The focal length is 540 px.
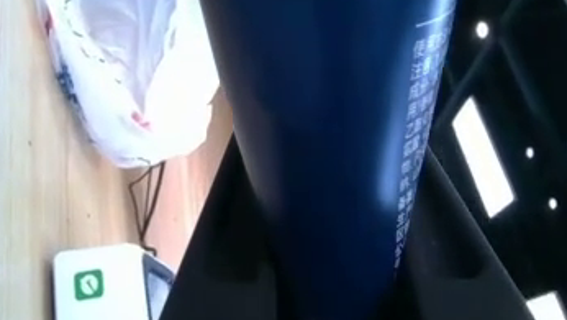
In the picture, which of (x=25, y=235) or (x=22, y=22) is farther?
(x=22, y=22)

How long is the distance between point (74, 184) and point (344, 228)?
411mm

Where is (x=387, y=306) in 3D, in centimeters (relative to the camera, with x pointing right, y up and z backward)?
(1.7, -2.4, -8.9)

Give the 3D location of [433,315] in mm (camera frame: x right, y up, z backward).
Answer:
(20, -21, -74)

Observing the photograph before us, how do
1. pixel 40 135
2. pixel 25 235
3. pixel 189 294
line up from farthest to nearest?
pixel 40 135
pixel 25 235
pixel 189 294

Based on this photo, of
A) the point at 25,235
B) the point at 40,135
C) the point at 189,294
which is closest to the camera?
the point at 189,294

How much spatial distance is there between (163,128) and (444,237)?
537mm

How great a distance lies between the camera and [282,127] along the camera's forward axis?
63 mm

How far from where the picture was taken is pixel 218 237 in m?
0.087

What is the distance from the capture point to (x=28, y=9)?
0.403 m

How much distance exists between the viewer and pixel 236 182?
0.097 m

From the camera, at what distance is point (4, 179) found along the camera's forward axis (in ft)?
0.996

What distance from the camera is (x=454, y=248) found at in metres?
0.086

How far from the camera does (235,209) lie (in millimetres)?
92

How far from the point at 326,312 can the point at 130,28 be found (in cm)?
63.1

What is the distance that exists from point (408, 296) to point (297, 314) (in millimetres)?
19

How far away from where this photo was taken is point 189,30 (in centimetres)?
63.3

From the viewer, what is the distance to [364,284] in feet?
0.271

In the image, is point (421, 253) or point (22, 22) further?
point (22, 22)

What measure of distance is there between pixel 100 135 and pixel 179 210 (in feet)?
1.125

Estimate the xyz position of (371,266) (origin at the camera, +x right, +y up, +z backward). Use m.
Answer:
(0.013, -0.016, -0.080)

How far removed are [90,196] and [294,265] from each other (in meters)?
0.450

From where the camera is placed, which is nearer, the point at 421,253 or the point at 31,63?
the point at 421,253
